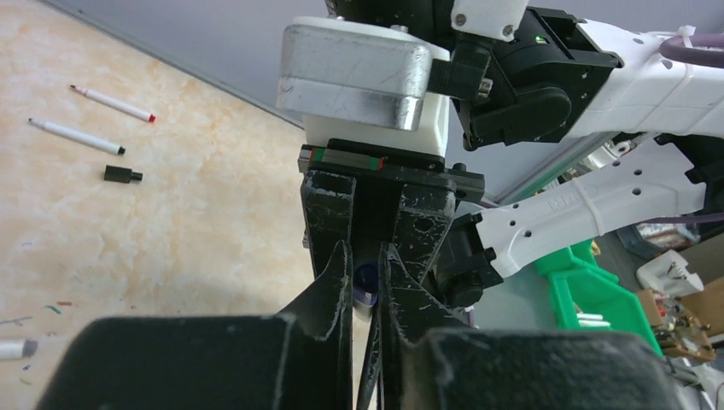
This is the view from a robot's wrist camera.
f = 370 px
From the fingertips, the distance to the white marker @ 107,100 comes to 43 centimetres.
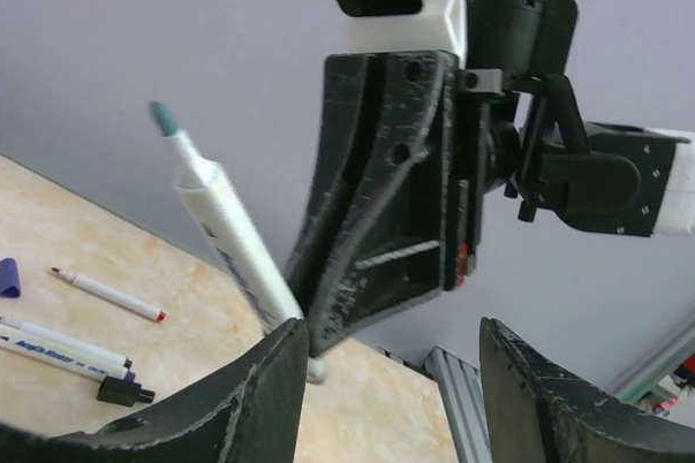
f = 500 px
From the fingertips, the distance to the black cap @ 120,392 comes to 26 centimetres.
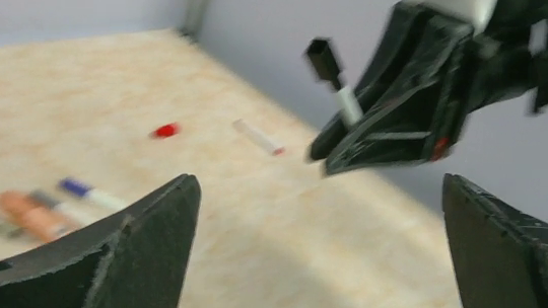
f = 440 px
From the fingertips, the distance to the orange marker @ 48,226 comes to 36 centimetres.
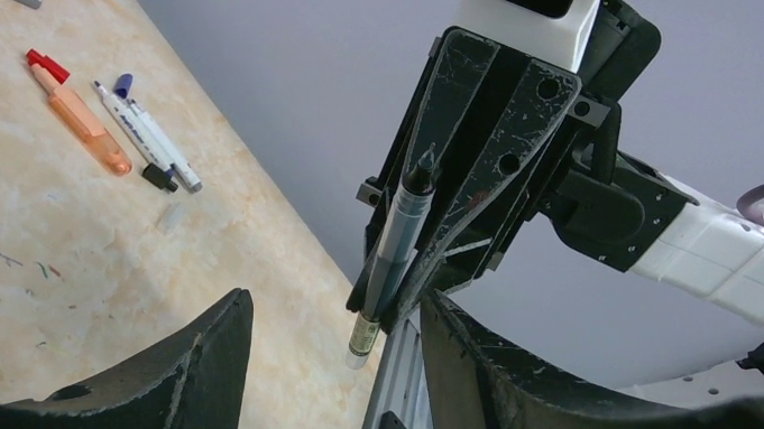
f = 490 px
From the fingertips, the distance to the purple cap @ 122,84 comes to 43 centimetres.
